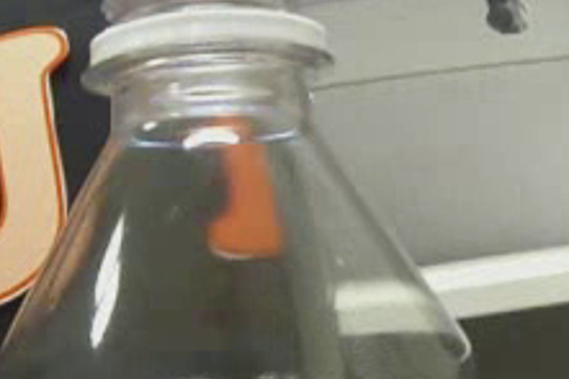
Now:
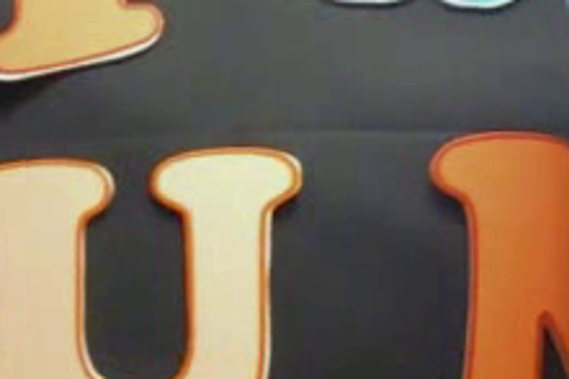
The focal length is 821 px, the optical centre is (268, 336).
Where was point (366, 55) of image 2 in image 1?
out of view
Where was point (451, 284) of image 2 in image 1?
hidden
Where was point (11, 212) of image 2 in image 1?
out of view
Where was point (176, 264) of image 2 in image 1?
out of view
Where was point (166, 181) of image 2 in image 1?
out of view
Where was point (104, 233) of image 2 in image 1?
out of view
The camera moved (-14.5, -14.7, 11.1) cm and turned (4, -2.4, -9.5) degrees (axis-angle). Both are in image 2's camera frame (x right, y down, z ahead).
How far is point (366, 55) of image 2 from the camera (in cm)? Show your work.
Match in image 1: out of view, so can't triangulate
Depth ≈ 69.3 cm
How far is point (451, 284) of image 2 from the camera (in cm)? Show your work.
Match in image 1: hidden, so can't triangulate
Depth ≈ 67.0 cm
